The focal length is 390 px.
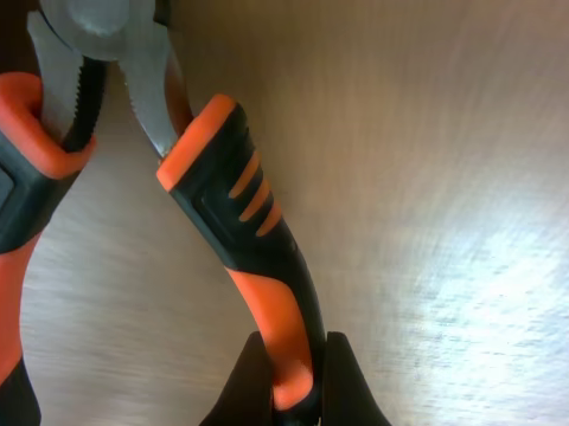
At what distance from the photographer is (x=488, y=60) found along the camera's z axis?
101 millimetres

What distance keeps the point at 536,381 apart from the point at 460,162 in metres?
0.093

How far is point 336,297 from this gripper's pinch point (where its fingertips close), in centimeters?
4.3

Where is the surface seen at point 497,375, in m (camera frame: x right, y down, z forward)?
(0.080, 0.061, 0.141)

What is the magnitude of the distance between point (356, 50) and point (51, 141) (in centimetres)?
7.7

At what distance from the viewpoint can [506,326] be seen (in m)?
0.132

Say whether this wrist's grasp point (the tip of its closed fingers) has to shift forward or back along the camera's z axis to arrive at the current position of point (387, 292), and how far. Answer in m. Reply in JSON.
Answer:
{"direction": "forward", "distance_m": 0.037}

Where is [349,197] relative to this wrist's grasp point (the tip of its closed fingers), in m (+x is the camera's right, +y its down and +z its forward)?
(0.018, -0.040, 0.025)

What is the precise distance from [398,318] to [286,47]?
9.7 cm

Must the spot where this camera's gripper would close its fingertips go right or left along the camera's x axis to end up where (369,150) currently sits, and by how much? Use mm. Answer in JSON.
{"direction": "right", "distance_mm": 23}

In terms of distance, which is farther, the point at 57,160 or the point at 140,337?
the point at 140,337

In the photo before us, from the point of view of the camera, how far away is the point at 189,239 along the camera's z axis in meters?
0.133

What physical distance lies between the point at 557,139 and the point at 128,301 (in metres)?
0.152

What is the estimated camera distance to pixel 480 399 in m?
0.146

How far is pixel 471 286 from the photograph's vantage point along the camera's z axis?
127 millimetres

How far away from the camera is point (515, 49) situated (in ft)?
0.326

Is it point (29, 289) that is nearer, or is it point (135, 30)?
point (135, 30)

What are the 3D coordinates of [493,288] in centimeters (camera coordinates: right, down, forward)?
(7.1, 2.5, 12.7)

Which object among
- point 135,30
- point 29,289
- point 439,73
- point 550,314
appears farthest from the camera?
point 29,289

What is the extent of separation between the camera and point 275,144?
0.382 feet

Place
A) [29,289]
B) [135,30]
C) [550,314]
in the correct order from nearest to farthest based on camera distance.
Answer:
[135,30] < [550,314] < [29,289]

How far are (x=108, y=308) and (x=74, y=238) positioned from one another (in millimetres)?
30

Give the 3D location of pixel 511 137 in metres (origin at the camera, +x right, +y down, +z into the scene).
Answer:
(0.065, -0.022, 0.108)

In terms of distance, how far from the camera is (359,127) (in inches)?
4.40

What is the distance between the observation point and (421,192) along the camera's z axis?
117 mm

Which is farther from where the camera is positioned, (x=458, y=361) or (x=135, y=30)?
(x=458, y=361)
